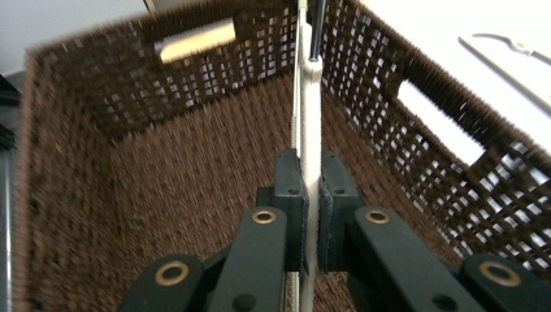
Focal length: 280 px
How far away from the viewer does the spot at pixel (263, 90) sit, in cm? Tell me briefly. The distance from the camera to the spot at pixel (263, 90) is 33.7 cm.
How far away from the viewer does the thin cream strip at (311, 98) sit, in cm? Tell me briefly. The distance from the camera to the thin cream strip at (311, 98) is 8.4 cm.
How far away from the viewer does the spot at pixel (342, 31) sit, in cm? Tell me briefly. The distance from the camera to the spot at pixel (342, 31) is 26.7 cm.
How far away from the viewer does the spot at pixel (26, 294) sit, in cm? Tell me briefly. The distance from the camera to the spot at pixel (26, 294) is 12.3 cm.
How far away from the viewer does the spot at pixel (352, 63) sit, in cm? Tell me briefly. The distance from the camera to the spot at pixel (352, 63) is 27.1 cm.
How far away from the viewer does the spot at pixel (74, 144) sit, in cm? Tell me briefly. The distance from the camera to the spot at pixel (74, 144) is 21.8 cm.
